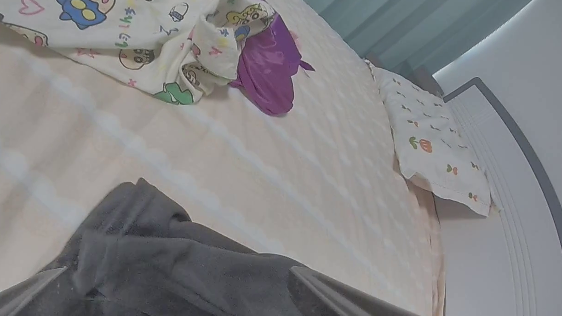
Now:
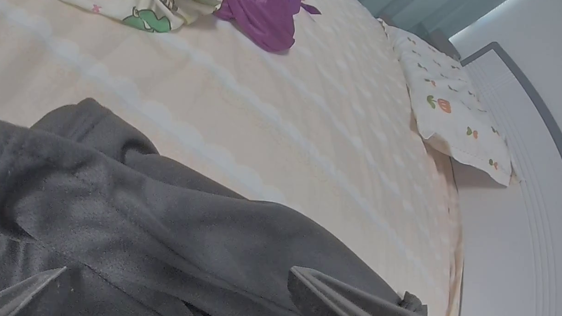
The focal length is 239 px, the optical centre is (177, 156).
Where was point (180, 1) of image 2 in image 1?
[201, 75]
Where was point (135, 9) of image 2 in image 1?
[164, 84]
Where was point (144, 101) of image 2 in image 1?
[175, 172]
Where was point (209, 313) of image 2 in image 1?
out of view
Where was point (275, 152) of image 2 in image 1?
[275, 209]
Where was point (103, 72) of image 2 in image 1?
[141, 146]
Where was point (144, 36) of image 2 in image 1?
[171, 109]
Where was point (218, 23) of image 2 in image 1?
[230, 91]
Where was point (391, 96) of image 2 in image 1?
[375, 140]
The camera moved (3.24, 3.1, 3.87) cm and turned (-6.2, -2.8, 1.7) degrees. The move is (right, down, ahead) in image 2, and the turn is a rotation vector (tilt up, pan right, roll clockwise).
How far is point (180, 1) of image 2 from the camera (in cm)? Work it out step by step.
Match in image 1: (201, 75)
Lens distortion: too large to triangulate
Depth ≈ 19.7 cm
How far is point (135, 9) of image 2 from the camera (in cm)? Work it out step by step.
Match in image 1: (164, 84)
Lens distortion: too large to triangulate
Depth ≈ 18.3 cm
